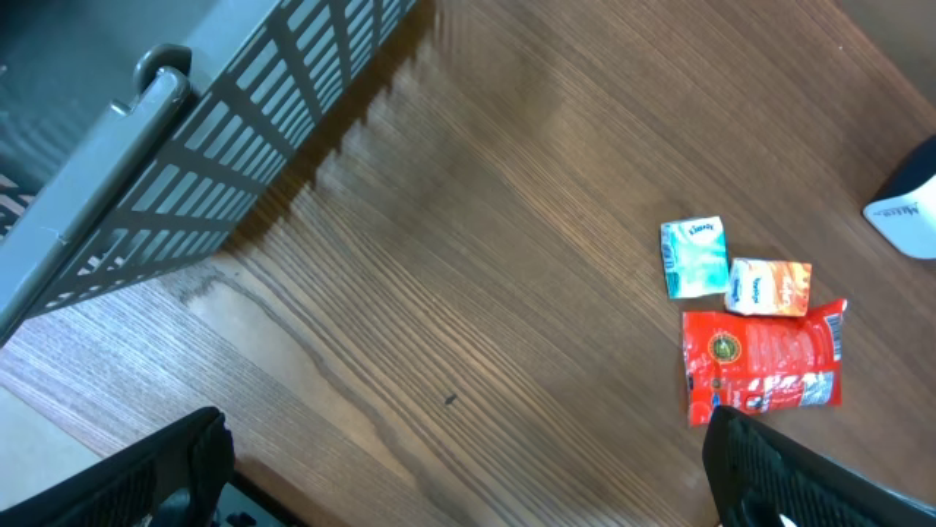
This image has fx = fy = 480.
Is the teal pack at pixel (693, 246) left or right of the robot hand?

Right

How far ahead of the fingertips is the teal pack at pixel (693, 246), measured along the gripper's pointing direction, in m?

~0.331 meters

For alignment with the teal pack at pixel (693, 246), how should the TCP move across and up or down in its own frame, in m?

0.208 meters to the right / 0.105 meters down

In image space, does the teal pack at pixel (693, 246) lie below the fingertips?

No

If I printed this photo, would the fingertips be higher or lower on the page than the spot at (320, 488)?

Higher

